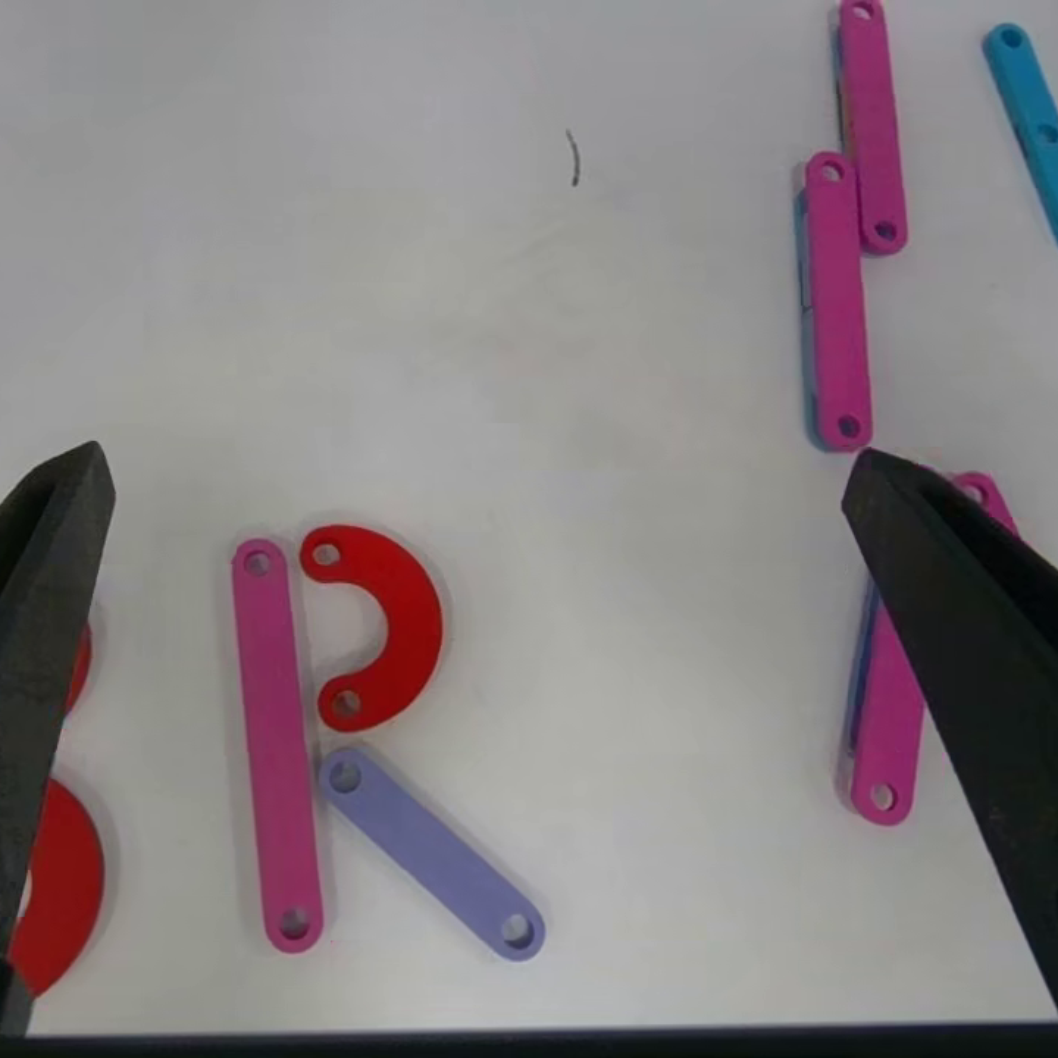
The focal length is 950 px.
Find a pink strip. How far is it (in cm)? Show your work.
Location: (275, 744)
Edges: (258, 537), (298, 953)
Apparent size = sqrt((298 - 258)^2 + (953 - 537)^2) = 418 px
Real size: about 13.1 cm
Depth = focal length * real size / apparent size = 950 * 13.1 / 418 = 29.8 cm
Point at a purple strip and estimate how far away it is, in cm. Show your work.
Location: (425, 853)
Edges: (327, 756), (538, 950)
Apparent size = sqrt((538 - 327)^2 + (950 - 756)^2) = 287 px
Real size: about 8.9 cm
Depth = focal length * real size / apparent size = 950 * 8.9 / 287 = 29.5 cm
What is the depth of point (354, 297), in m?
0.359
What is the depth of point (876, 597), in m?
0.337
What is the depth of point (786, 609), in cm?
33.8
